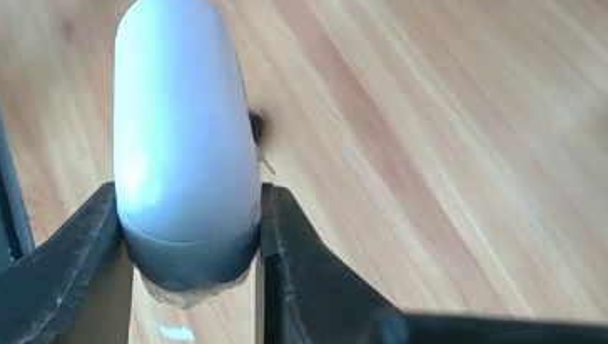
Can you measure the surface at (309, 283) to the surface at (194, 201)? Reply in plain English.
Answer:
Straight line: 2.7 cm.
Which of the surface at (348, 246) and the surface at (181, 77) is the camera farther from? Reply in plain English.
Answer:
the surface at (348, 246)
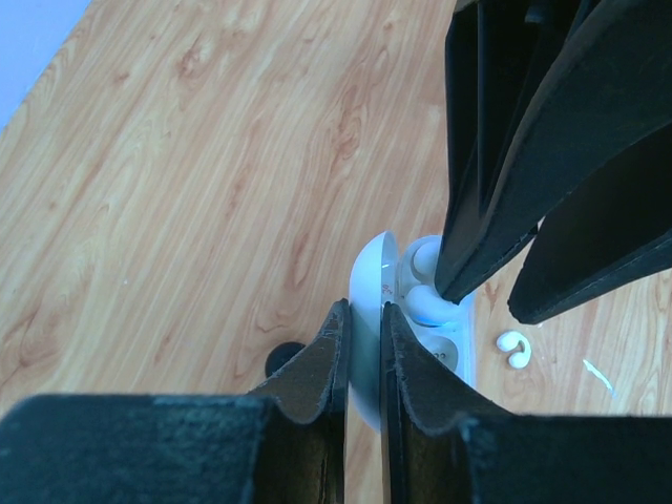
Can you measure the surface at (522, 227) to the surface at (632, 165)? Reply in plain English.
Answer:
Straight line: 3.4 cm.
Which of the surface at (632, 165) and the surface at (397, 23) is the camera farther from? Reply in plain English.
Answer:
the surface at (397, 23)
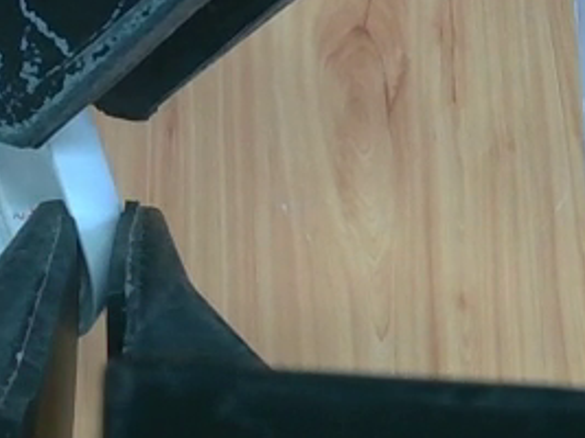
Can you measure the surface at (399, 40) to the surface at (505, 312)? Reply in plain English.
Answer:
Straight line: 14.9 cm.
